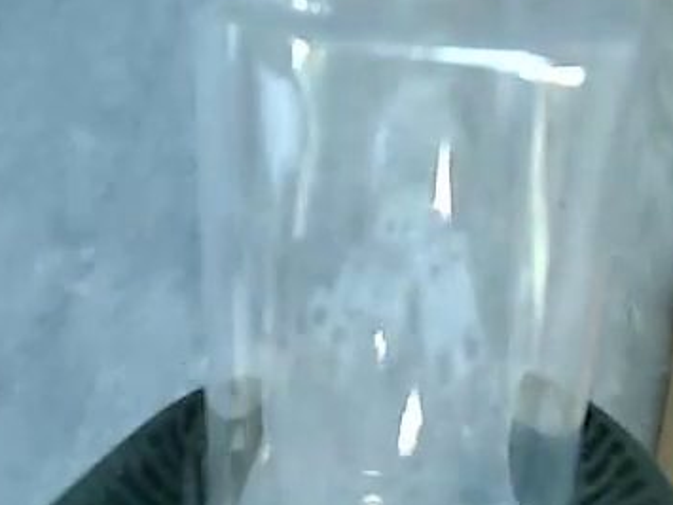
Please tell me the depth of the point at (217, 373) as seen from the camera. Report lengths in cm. About 24.2 centimetres
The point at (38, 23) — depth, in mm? About 229 millimetres
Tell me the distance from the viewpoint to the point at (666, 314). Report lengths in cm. About 24.9 centimetres
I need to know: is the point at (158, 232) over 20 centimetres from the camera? Yes
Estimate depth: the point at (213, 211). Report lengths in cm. About 22.8 centimetres
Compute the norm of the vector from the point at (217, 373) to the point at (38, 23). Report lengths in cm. About 10.6 centimetres
